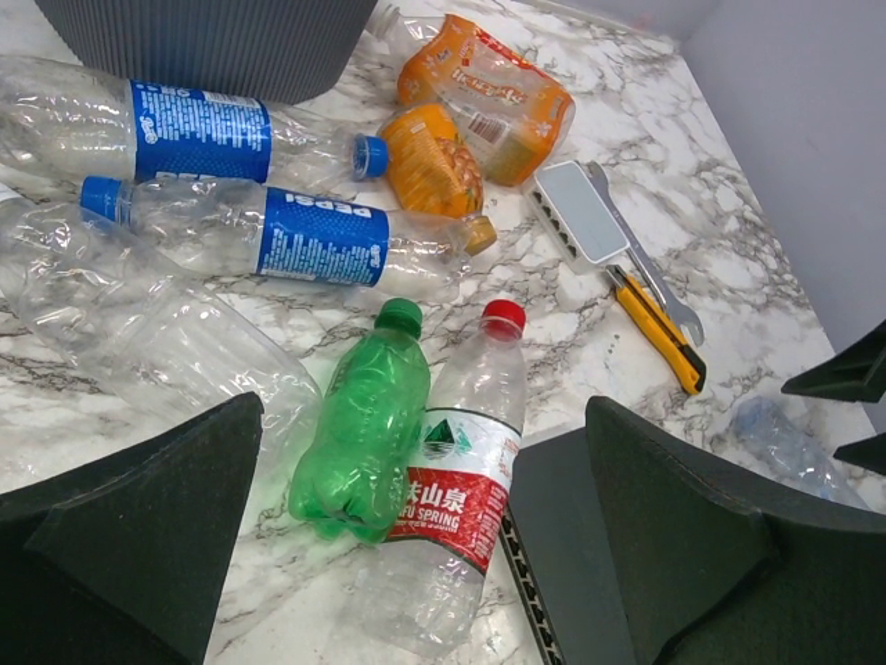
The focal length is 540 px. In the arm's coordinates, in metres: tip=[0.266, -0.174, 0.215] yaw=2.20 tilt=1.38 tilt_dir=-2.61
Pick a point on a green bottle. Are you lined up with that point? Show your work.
Green bottle: at (349, 481)
Going straight down, the gripper lands at: (293, 505)
Error right in the picture: about 0.021 m
Error up in the picture: about 0.009 m
Picture right, in the arm's axes = (cos(yaw), sin(yaw)) = (cos(2.20), sin(2.20)) = (-0.589, 0.808)
Picture up, in the arm's axes = (-sin(yaw), cos(yaw)) = (-0.808, -0.589)
Move = error right * picture right + error up * picture up = 0.021 * (-0.589, 0.808) + 0.009 * (-0.808, -0.589) = (-0.020, 0.012) m
Goal = tip + move = (0.266, -0.174) + (-0.020, 0.012) = (0.246, -0.162) m
Distance to move = sqrt((-0.020)^2 + 0.012^2) = 0.023 m
Lined up (within 0.02 m)? 0.023 >= 0.02, so no
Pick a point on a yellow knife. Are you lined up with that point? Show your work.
Yellow knife: at (641, 308)
Going straight down, the gripper lands at: (293, 505)
Error right in the picture: about 0.300 m
Error up in the picture: about 0.207 m
Picture right, in the arm's axes = (cos(yaw), sin(yaw)) = (cos(2.20), sin(2.20)) = (-0.589, 0.808)
Picture up, in the arm's axes = (-sin(yaw), cos(yaw)) = (-0.808, -0.589)
Move = error right * picture right + error up * picture up = 0.300 * (-0.589, 0.808) + 0.207 * (-0.808, -0.589) = (-0.344, 0.120) m
Goal = tip + move = (0.266, -0.174) + (-0.344, 0.120) = (-0.078, -0.054) m
Distance to move = sqrt((-0.344)^2 + 0.120^2) = 0.364 m
Lined up (within 0.02 m)? 0.364 >= 0.02, so no
